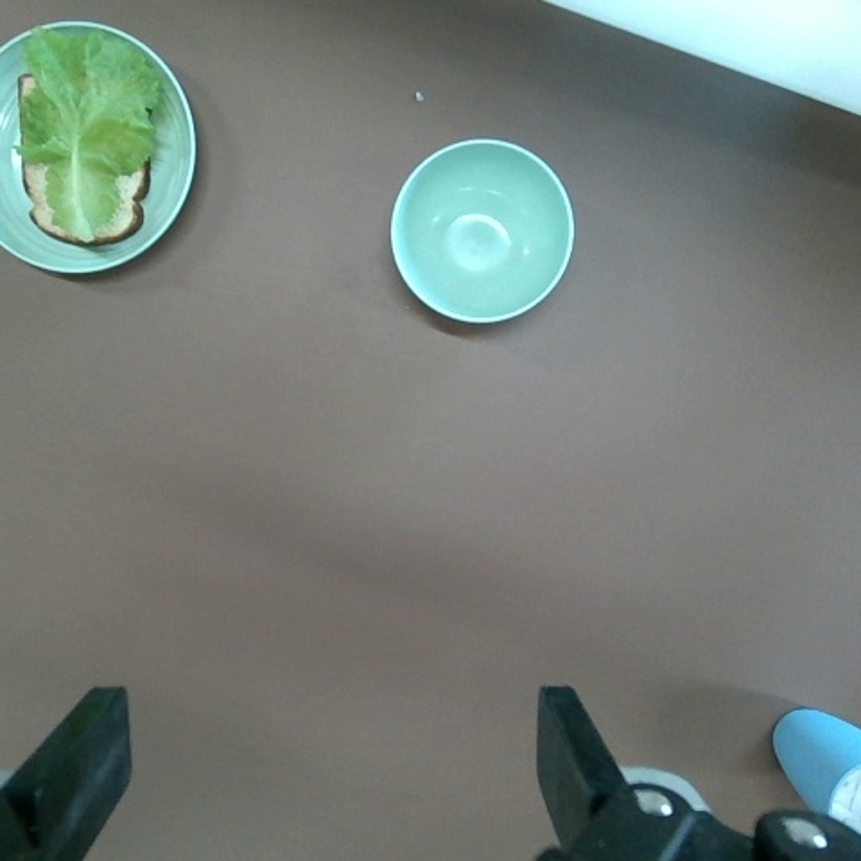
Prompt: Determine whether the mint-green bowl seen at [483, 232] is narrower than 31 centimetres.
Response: Yes

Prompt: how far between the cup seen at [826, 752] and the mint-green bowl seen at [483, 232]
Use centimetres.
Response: 46.9 centimetres

